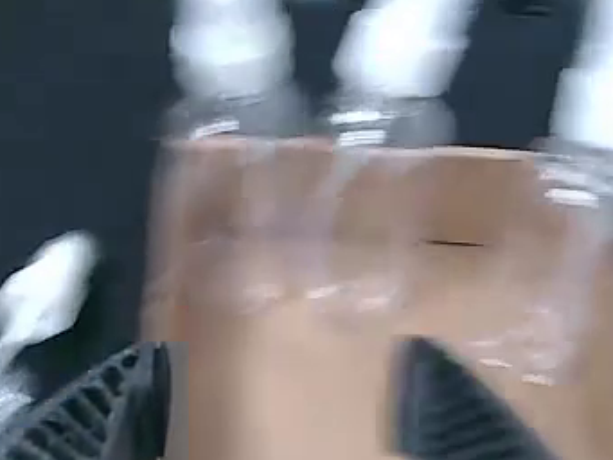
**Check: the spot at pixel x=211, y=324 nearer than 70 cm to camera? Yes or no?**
yes

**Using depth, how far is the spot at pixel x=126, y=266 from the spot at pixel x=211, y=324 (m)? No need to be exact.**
Roughly 0.04 m.

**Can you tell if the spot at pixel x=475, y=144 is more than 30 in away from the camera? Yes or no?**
no

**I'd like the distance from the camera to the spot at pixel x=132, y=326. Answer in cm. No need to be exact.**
About 29 cm.

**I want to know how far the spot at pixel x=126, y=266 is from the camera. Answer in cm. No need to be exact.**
Roughly 30 cm.

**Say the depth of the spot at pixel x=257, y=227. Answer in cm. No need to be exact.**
Roughly 31 cm.

